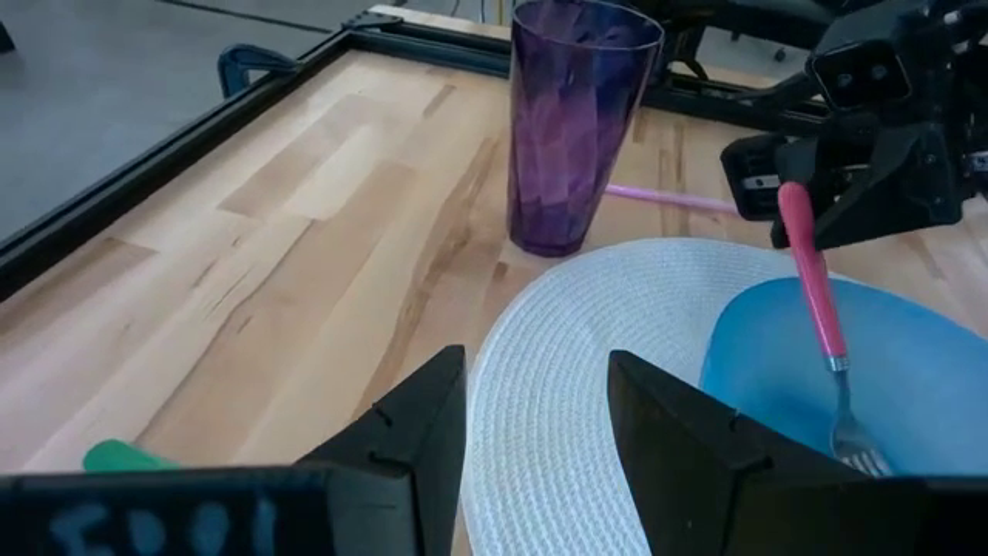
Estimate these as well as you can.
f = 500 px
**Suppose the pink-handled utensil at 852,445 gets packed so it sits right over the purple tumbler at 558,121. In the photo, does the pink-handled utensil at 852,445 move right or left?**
left

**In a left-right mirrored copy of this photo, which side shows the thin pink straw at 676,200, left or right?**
left

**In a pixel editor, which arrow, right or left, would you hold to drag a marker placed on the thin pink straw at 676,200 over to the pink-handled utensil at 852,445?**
right

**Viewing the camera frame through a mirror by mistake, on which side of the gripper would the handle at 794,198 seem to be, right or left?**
left

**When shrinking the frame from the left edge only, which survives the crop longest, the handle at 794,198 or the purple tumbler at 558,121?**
the handle

